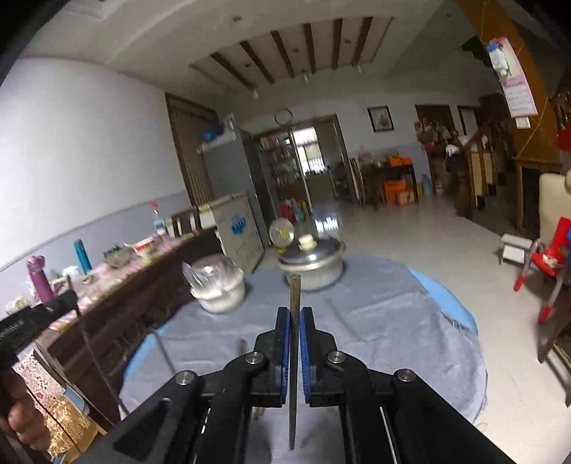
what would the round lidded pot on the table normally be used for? It's normally used for cooking or keeping food warm.
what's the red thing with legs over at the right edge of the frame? It looks like a red chair.
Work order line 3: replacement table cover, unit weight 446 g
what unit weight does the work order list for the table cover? 446 g
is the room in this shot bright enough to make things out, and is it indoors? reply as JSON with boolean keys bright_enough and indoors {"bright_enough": true, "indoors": true}
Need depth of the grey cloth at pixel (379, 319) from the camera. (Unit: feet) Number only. 1.5
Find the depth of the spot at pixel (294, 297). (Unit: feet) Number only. 0.4
